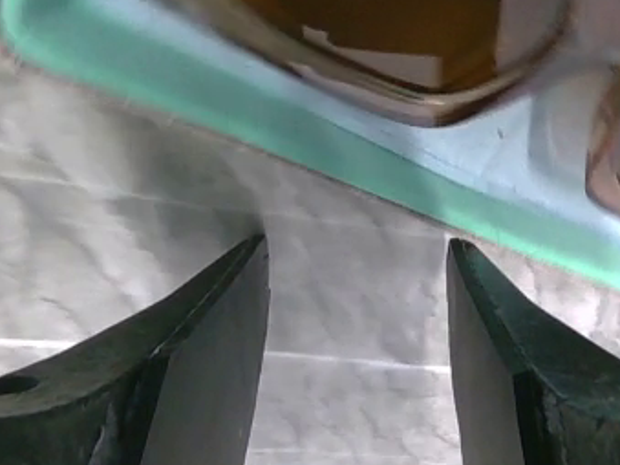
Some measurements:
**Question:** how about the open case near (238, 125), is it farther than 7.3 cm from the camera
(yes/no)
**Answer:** Yes.

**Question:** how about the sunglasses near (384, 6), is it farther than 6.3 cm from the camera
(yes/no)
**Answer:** Yes.

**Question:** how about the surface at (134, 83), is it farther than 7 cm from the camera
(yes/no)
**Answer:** Yes.

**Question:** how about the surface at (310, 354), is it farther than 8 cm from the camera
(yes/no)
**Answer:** Yes.

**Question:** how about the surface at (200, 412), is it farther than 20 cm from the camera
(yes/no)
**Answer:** No.

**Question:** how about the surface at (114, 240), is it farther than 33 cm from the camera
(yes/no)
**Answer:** No.

